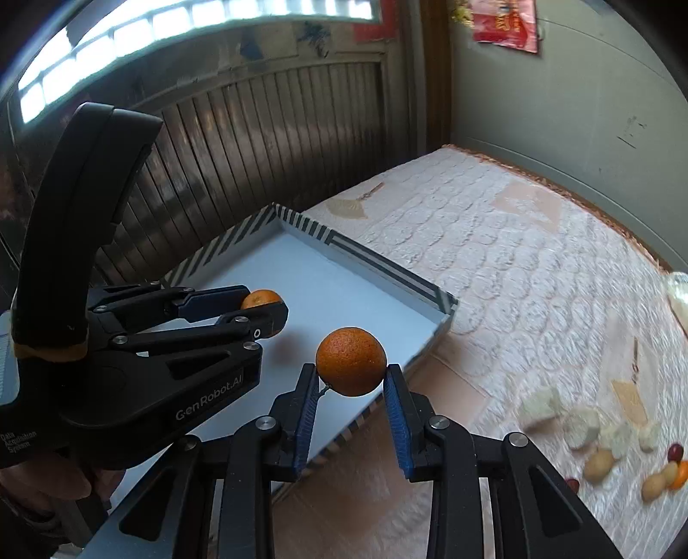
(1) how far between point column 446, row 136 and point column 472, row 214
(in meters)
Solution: 0.468 m
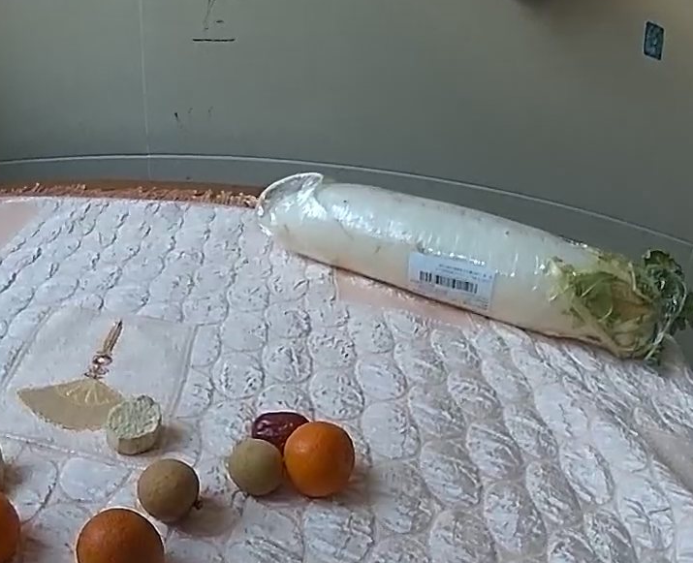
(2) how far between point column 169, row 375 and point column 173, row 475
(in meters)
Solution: 0.107 m
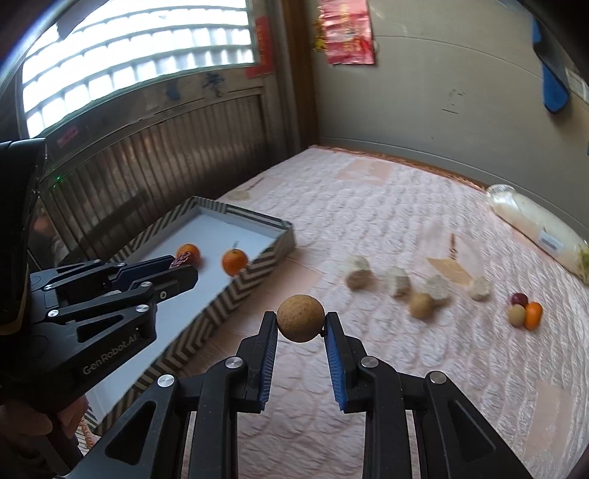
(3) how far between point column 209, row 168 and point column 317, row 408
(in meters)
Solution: 0.559 m
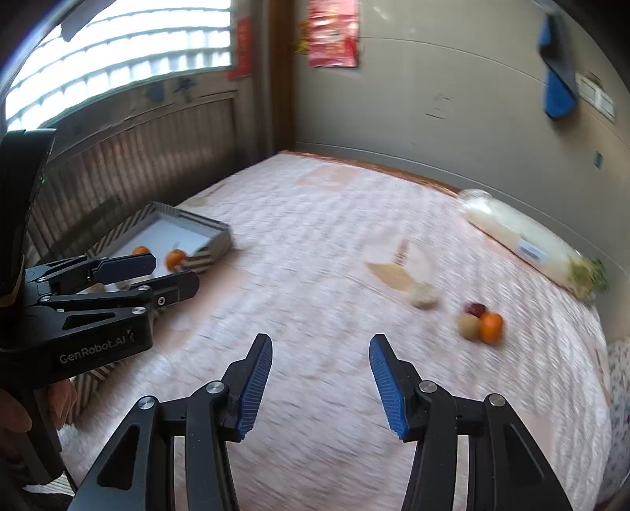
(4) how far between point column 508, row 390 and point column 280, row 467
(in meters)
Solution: 0.219 m
